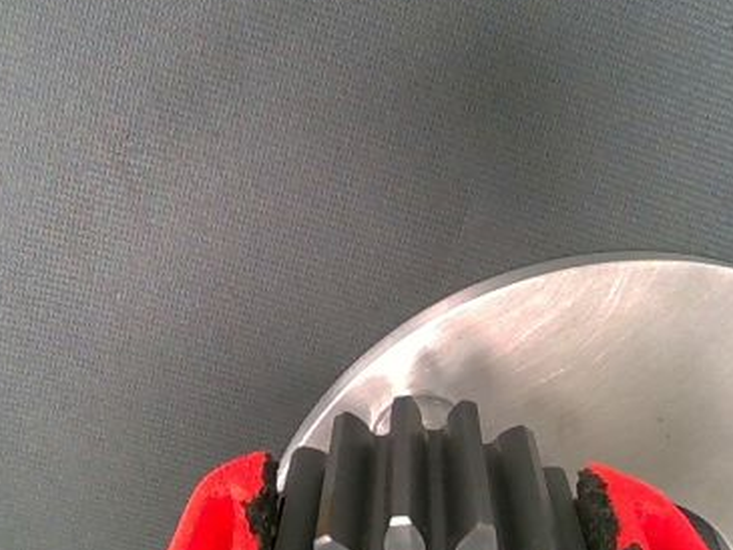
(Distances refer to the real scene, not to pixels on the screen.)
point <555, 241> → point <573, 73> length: 3 cm
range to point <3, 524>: 14 cm
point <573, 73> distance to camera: 12 cm
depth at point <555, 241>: 13 cm
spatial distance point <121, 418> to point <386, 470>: 6 cm
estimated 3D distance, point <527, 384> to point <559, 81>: 5 cm
